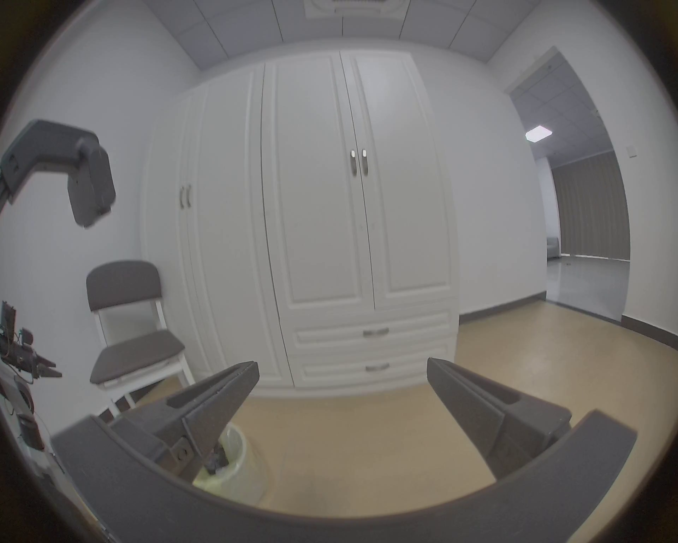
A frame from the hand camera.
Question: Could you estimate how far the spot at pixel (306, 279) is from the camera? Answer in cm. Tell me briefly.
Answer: The spot at pixel (306, 279) has a depth from the camera of 71.8 cm.

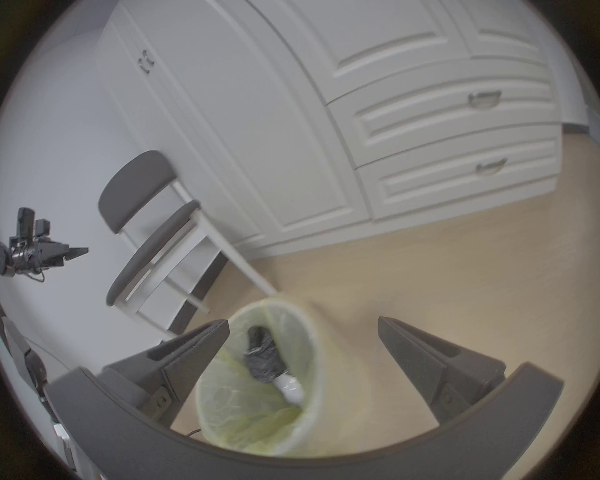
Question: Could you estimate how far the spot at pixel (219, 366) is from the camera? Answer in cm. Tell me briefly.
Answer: The spot at pixel (219, 366) has a depth from the camera of 22.3 cm.

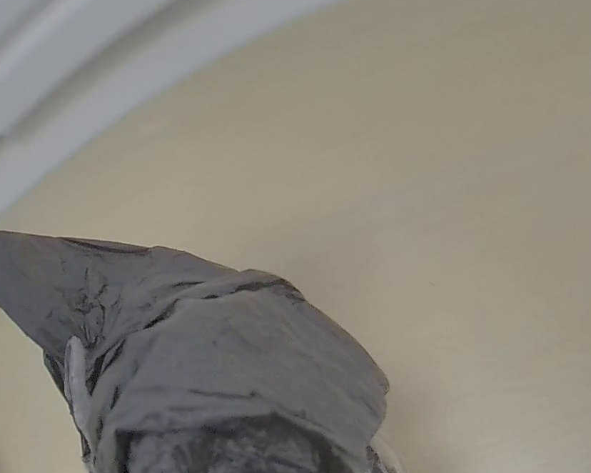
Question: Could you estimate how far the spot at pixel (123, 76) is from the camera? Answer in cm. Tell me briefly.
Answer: The spot at pixel (123, 76) has a depth from the camera of 37.6 cm.

